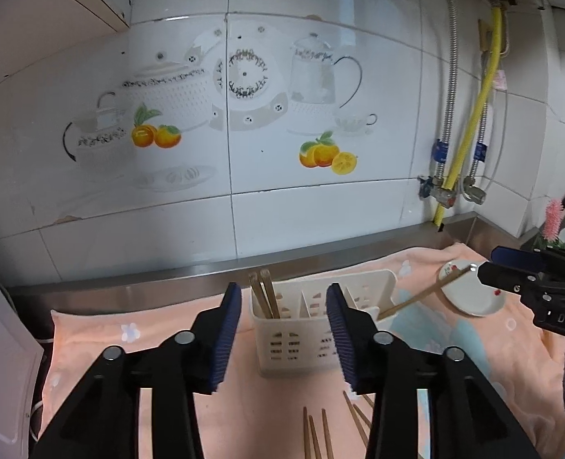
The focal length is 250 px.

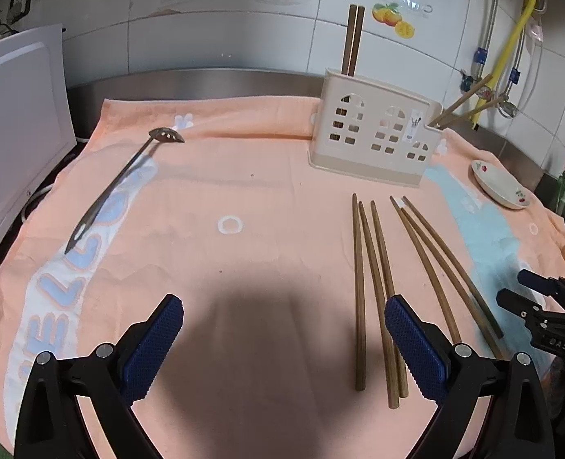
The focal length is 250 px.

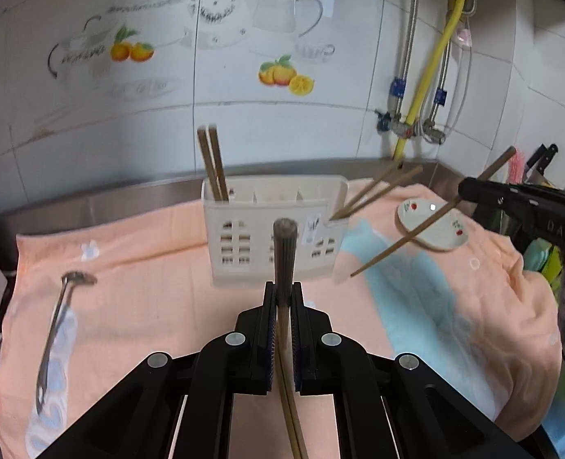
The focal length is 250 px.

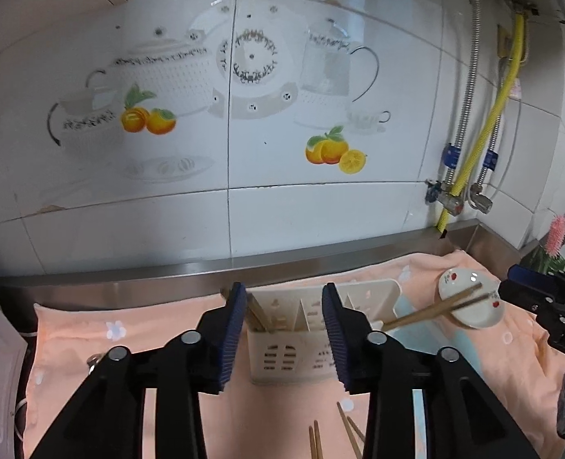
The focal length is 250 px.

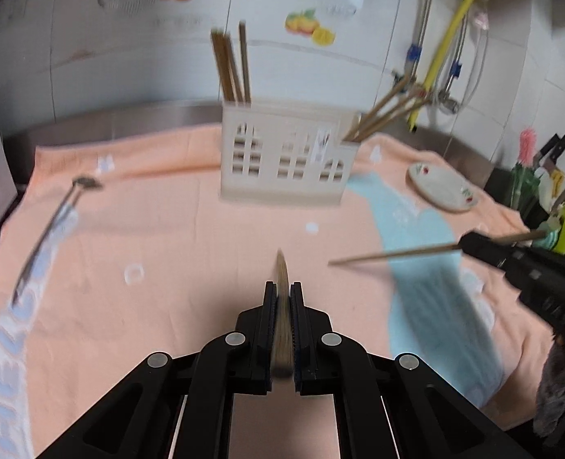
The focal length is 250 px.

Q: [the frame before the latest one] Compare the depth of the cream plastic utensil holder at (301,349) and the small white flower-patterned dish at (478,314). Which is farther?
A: the small white flower-patterned dish
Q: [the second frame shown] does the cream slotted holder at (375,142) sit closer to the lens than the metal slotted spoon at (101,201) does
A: no
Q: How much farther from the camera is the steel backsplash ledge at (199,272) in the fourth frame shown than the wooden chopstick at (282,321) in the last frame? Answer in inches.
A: 8.5 inches
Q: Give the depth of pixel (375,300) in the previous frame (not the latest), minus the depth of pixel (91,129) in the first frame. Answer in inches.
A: 3.6 inches
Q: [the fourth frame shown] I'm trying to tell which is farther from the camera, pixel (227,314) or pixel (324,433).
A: pixel (324,433)
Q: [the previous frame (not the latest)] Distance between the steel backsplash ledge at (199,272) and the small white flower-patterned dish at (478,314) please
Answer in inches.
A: 22.0 inches
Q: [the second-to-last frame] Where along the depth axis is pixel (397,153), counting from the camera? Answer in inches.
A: 14.2 inches
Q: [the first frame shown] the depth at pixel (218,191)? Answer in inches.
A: 13.2 inches
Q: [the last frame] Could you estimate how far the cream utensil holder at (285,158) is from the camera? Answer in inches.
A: 12.7 inches
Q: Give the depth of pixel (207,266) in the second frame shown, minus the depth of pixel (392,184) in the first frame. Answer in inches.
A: -8.5 inches
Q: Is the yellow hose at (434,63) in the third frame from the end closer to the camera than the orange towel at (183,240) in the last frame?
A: no
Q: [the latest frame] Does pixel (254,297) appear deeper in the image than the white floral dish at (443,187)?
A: no
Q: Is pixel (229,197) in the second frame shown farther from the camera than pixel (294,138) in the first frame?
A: no
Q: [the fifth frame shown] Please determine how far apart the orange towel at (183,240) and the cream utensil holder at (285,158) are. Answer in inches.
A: 6.6 inches
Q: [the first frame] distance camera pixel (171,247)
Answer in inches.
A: 13.8 inches
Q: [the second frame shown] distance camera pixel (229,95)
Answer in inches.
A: 14.9 inches
